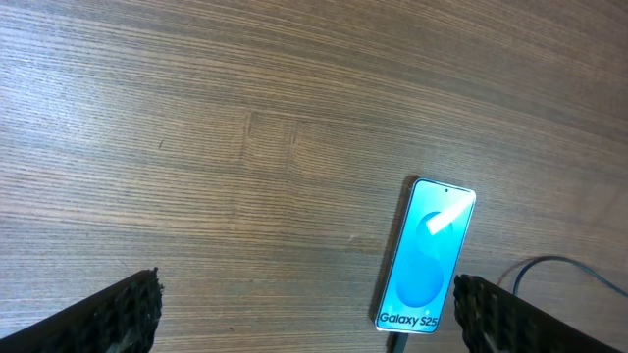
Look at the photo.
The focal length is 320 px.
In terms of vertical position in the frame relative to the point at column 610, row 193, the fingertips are further down.
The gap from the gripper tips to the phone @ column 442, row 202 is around 23.2 cm.
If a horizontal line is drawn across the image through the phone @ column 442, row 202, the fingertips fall below it.
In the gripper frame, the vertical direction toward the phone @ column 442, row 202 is down.
